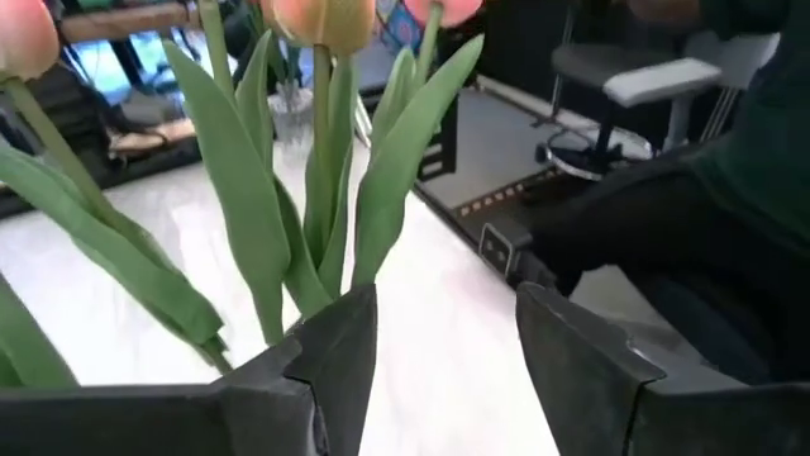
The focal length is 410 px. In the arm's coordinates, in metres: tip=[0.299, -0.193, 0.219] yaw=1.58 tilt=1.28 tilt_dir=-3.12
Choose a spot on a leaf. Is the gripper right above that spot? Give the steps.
Leaf: at (389, 177)
Where the gripper would land: below the image
Offset right in the image ≈ -0.017 m
Offset up in the image ≈ 0.049 m
Image right, in the arm's axes = (cos(yaw), sin(yaw)) = (cos(1.58), sin(1.58)) = (-0.009, 1.000)
Image up, in the arm's axes = (-sin(yaw), cos(yaw)) = (-1.000, -0.009)
Move = offset right × image right + offset up × image up = -0.017 × (-0.009, 1.000) + 0.049 × (-1.000, -0.009) = (-0.049, -0.017) m
Target = tip + move = (0.299, -0.193) + (-0.049, -0.017) = (0.250, -0.210) m
Length of the move = √((-0.049)² + (-0.017)²) = 0.052 m
Lined up (within 0.02 m)? 0.052 ≥ 0.02, so no
